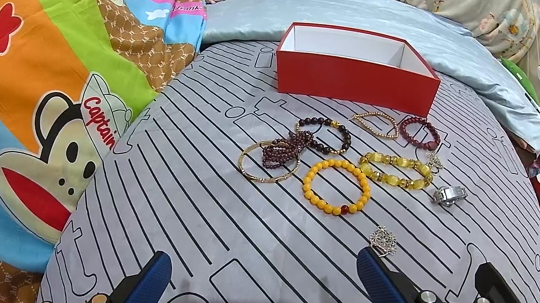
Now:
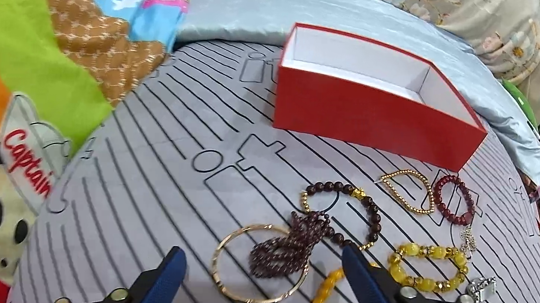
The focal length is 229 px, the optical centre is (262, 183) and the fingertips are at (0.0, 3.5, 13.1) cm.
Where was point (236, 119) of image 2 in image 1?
[253, 90]
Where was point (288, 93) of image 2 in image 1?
[285, 68]
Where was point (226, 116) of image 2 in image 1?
[246, 88]
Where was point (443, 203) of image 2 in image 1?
[408, 134]
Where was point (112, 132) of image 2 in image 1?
[165, 103]
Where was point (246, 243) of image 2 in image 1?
[260, 151]
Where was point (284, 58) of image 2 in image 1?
[283, 45]
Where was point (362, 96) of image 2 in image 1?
[340, 65]
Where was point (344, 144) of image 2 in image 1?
[328, 99]
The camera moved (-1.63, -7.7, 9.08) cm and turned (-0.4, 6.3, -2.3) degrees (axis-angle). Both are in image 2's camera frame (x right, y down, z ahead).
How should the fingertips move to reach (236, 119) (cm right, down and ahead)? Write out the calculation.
Same point in image 1: (253, 90)
Lens distortion: too large to triangulate
Depth ≈ 22.2 cm
Right of the camera ≈ -2.6 cm
Down from the camera ≈ -6.4 cm
From the fingertips = (right, down, depth) - fingertips = (-2.6, -6.4, 22.2) - (0.0, 3.5, 13.1) = (-2.6, -9.9, 9.1) cm
Between the fingers? no
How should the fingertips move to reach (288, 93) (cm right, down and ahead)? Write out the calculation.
Same point in image 1: (285, 68)
Lens distortion: too large to triangulate
Depth ≈ 18.2 cm
Right of the camera ≈ 2.2 cm
Down from the camera ≈ -7.6 cm
From the fingertips = (right, down, depth) - fingertips = (2.2, -7.6, 18.2) - (0.0, 3.5, 13.1) = (2.2, -11.1, 5.1) cm
Between the fingers? no
